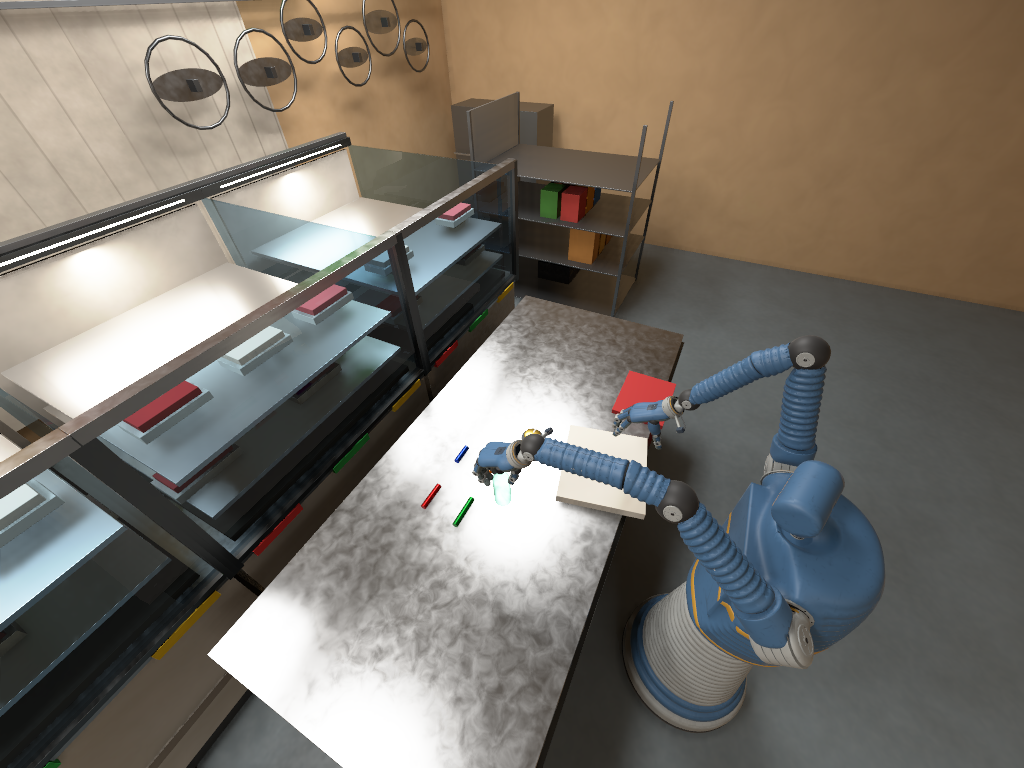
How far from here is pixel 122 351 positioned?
2062 millimetres

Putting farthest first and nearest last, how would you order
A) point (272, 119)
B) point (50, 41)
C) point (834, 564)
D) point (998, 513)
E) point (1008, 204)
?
point (1008, 204) > point (272, 119) > point (998, 513) > point (50, 41) > point (834, 564)

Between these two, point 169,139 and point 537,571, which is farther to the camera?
point 169,139

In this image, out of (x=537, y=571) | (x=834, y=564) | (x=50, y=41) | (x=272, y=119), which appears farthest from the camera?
(x=272, y=119)

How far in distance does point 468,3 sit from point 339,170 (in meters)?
3.370

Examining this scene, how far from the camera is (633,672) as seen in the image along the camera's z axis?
81.01 inches

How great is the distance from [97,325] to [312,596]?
202.9 centimetres

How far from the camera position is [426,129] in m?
5.491

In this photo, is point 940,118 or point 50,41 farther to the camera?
point 940,118

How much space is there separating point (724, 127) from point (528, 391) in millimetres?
4266

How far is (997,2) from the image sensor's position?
129.10 inches

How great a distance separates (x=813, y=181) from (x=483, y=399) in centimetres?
469.8

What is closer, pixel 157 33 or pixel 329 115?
pixel 157 33

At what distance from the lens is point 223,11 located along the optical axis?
121.80 inches

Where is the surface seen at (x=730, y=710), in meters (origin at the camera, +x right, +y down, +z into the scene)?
(1.011, 1.510, 1.889)

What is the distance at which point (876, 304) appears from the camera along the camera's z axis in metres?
4.560

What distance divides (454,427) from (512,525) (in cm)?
65.9

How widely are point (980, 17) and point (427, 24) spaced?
209.42 inches

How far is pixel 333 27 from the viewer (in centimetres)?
395.7

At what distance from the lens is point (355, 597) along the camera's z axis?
5.337ft

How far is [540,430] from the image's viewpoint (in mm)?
2219

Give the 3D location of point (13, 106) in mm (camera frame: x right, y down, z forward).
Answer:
(-2879, -1603, 2359)

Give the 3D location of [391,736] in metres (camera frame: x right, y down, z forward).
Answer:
(-0.389, 1.139, 1.319)
